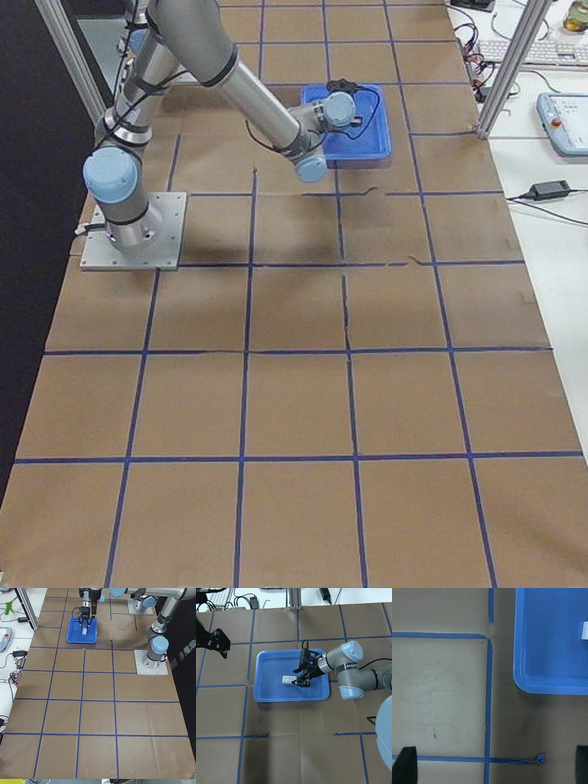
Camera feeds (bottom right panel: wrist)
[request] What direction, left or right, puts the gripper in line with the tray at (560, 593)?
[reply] right
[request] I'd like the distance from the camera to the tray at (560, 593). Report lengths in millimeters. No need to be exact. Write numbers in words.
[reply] four hundred seventy-six millimetres
